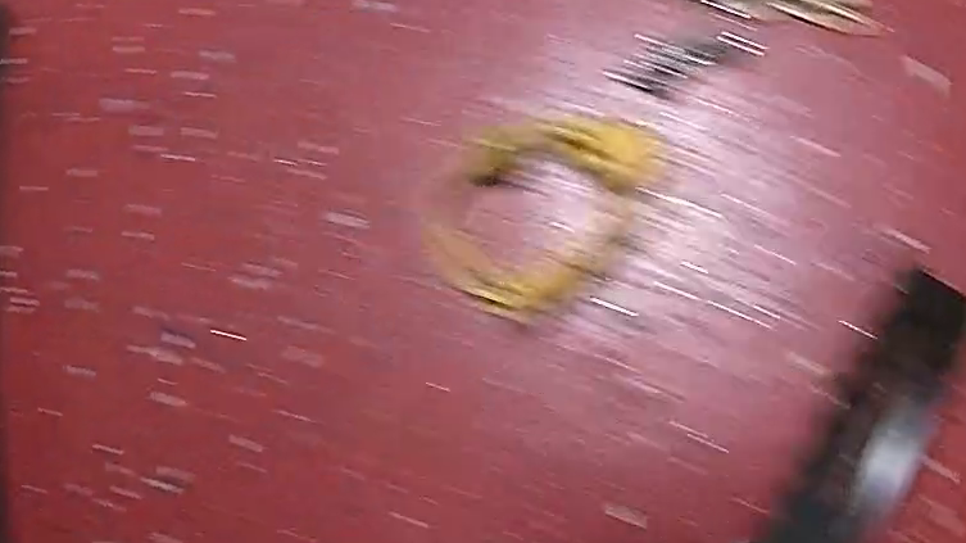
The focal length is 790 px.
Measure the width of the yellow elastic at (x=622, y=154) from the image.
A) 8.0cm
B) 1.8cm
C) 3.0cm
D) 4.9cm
D
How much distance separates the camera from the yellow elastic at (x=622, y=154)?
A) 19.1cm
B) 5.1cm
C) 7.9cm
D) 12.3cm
A
